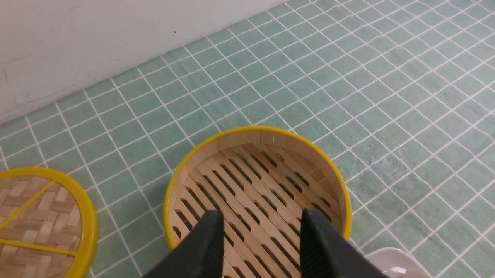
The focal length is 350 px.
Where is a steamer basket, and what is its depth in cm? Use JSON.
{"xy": [256, 174], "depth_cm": 48.6}
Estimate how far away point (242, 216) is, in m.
0.446
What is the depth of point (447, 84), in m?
0.607
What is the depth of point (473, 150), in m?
0.530
